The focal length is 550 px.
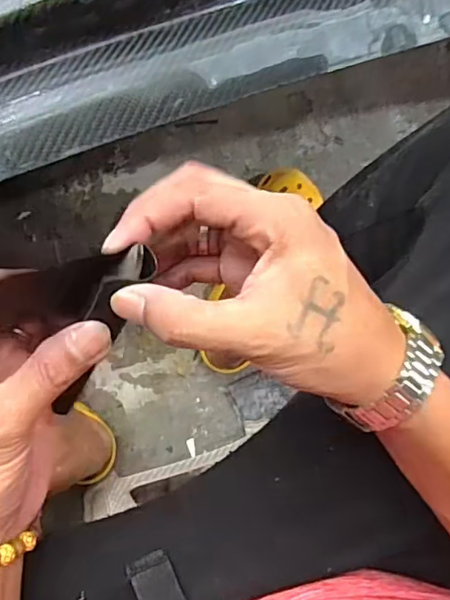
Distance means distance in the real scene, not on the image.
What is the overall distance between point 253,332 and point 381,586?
0.688 ft

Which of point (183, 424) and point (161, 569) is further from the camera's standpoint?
point (183, 424)

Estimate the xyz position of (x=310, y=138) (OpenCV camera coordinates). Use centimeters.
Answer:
(11.1, -21.4, 74.1)

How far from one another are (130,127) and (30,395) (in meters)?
0.215

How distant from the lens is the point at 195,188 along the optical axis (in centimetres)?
23.8

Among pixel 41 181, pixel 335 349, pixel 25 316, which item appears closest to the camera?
pixel 335 349

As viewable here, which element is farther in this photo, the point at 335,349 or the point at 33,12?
the point at 33,12

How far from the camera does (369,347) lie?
0.790 ft

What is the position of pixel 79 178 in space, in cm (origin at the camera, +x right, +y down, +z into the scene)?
(-18.0, -15.0, 66.0)

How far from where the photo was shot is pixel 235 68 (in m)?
0.391

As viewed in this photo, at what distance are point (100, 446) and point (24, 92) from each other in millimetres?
395

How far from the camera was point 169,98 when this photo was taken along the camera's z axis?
382mm

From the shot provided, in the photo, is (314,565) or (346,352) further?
(314,565)

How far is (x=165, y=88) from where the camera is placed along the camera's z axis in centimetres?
38.0

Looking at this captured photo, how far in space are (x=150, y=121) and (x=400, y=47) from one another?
19.7 cm

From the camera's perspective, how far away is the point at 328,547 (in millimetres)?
353

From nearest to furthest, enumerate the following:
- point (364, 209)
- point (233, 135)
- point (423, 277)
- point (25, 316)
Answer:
point (25, 316) < point (423, 277) < point (364, 209) < point (233, 135)

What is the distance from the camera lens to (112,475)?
2.175ft

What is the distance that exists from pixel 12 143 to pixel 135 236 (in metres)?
0.173

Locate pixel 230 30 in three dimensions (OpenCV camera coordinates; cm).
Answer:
(0.3, -19.5, 39.6)

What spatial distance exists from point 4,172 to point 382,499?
32.0 centimetres

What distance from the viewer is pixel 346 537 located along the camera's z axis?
352mm

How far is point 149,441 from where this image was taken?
69.1 centimetres
